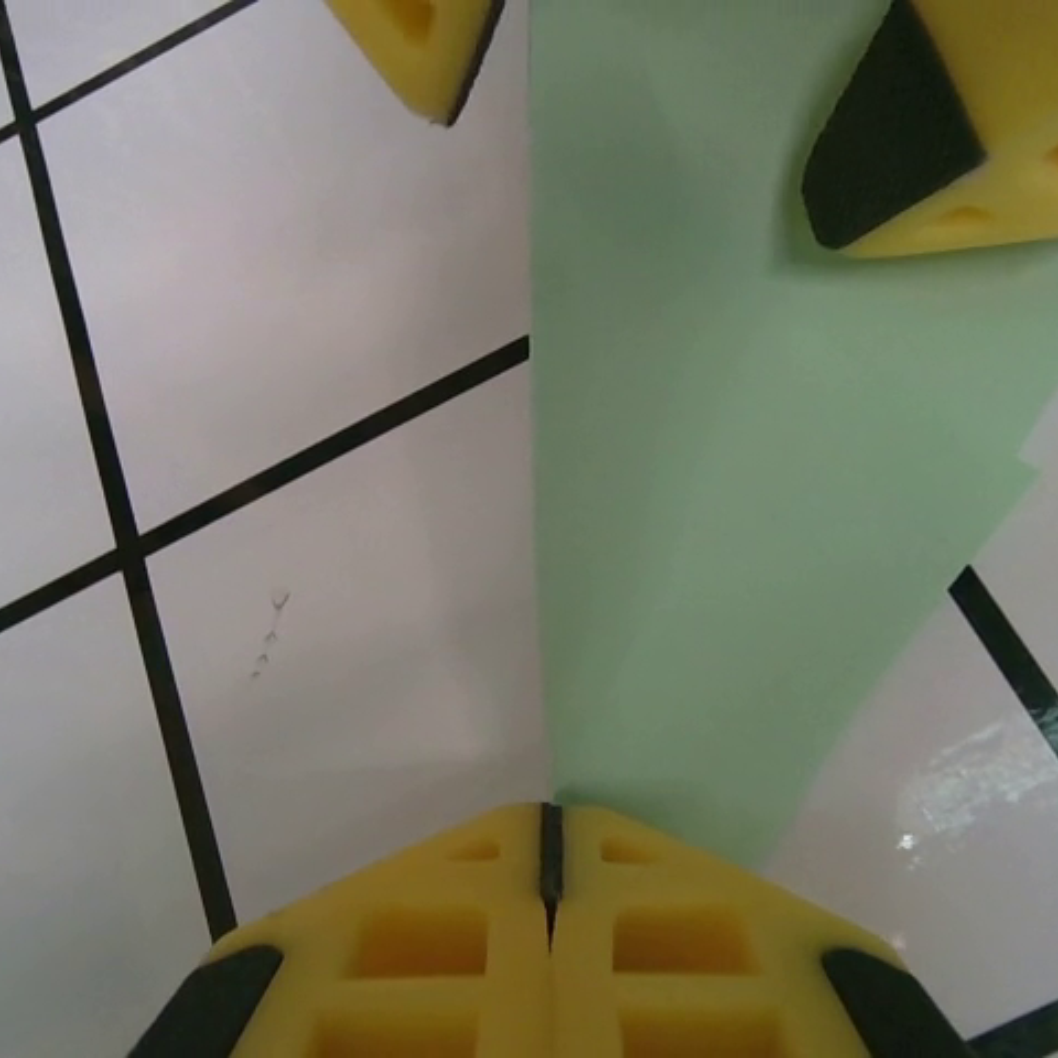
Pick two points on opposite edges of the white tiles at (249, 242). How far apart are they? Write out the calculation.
True size ≈ 8.2 cm
Edge pixels: (88, 325), (523, 102)
Size in the image = √((523 - 88)² + (325 - 102)²) = 489 px
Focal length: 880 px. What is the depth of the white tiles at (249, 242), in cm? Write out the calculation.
Distance from the camera = focal length · true size / size in the image = 880 · 8.2 / 489 = 14.8 cm
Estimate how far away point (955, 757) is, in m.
0.10
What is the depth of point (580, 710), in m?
0.10
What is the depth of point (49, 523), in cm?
13.6
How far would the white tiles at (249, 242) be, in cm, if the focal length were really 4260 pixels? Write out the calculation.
Distance from the camera = focal length · true size / size in the image = 4260 · 8.2 / 489 = 71.4 cm
